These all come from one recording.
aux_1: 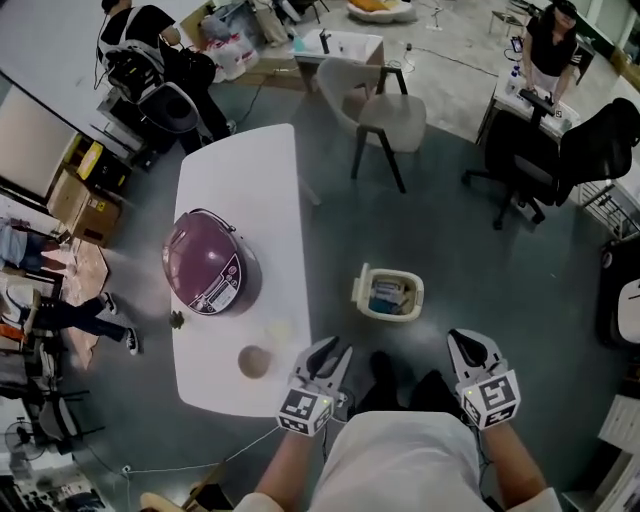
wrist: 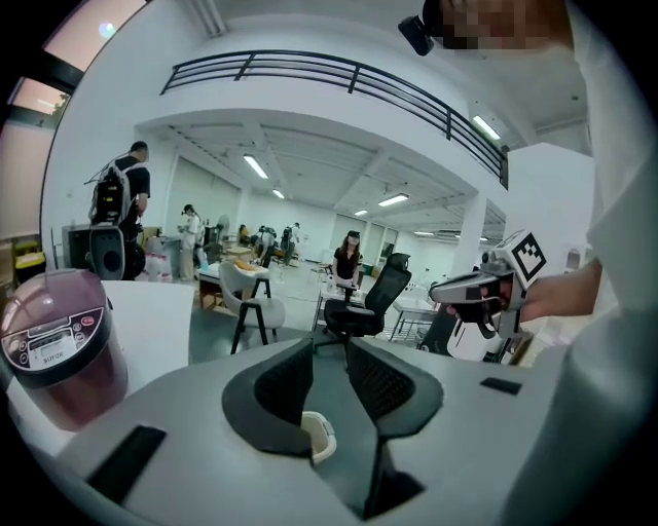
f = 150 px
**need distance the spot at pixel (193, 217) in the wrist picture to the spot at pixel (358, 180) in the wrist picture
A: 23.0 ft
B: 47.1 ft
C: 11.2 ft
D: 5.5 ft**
C: 11.2 ft

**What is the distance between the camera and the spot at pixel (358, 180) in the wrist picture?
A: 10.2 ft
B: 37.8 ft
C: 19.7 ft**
A: 10.2 ft

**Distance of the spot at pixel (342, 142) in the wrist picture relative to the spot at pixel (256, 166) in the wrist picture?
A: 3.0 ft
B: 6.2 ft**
B: 6.2 ft

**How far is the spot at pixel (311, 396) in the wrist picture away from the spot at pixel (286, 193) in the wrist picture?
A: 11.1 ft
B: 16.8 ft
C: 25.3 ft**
B: 16.8 ft

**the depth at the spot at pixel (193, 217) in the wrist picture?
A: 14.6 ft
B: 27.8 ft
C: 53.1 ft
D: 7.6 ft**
D: 7.6 ft

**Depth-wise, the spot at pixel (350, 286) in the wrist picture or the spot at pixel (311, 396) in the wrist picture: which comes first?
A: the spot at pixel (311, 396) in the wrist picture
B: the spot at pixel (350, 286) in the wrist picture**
A: the spot at pixel (311, 396) in the wrist picture

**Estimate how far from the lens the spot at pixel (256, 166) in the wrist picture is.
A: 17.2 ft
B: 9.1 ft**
B: 9.1 ft

